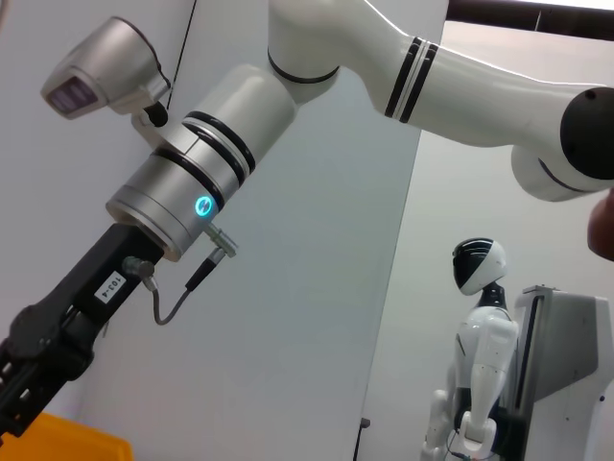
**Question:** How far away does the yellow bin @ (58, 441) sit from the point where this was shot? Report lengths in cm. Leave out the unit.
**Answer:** 50

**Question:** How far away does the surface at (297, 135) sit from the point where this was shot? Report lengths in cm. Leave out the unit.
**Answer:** 89

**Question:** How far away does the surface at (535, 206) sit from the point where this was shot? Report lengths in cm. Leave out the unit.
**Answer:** 261

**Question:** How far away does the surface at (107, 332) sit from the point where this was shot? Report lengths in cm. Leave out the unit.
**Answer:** 88

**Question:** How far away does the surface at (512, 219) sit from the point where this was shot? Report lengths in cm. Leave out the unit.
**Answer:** 261

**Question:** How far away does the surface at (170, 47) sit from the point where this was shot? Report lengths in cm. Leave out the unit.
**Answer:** 90

